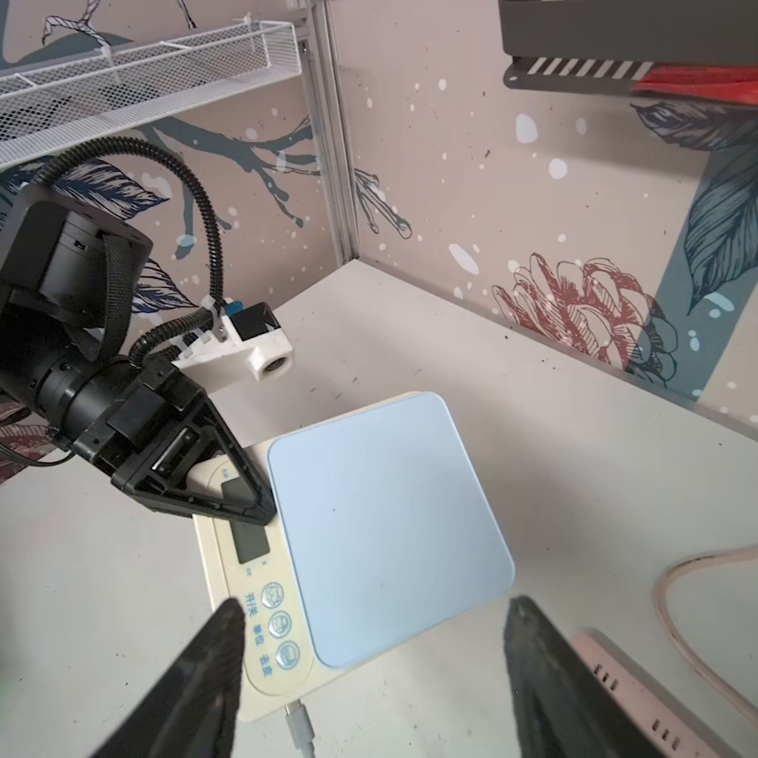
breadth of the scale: 0.165 m.
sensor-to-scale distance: 0.238 m.
